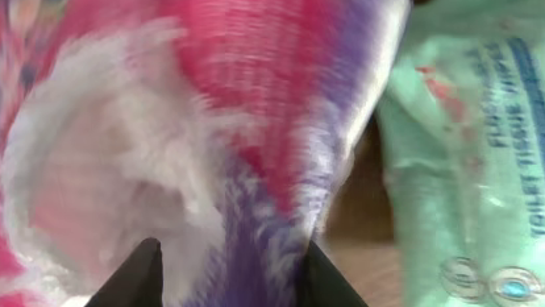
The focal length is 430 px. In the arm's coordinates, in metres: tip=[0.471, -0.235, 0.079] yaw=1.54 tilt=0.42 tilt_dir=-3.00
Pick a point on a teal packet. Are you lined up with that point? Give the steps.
Teal packet: at (504, 227)
Going straight down, the gripper lands at: (220, 262)
Error right in the image: about 0.083 m
Error up in the image: about -0.002 m
Image right, in the arm's axes = (cos(yaw), sin(yaw)) = (cos(1.54), sin(1.54)) = (0.031, 1.000)
Image up, in the arm's axes = (-sin(yaw), cos(yaw)) = (-1.000, 0.031)
Move = error right * image right + error up * image up = 0.083 * (0.031, 1.000) + (-0.002) * (-1.000, 0.031) = (0.005, 0.083) m
Goal = tip + move = (0.471, -0.235) + (0.005, 0.083) = (0.476, -0.152) m
Length of the move = sqrt(0.005^2 + 0.083^2) = 0.083 m
Lined up (within 0.02 m)? 0.083 >= 0.02, so no
